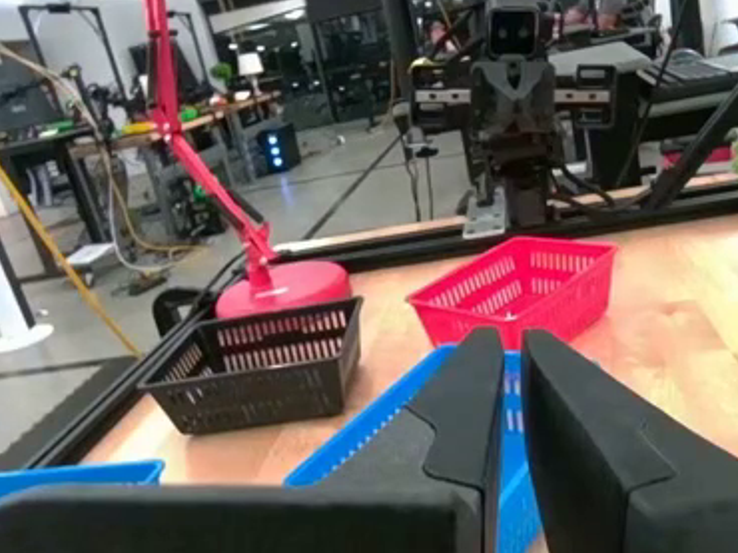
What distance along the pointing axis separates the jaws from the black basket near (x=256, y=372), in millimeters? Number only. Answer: 306
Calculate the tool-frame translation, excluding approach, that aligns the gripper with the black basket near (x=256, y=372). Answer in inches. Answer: left: 5.8 and down: 7.2
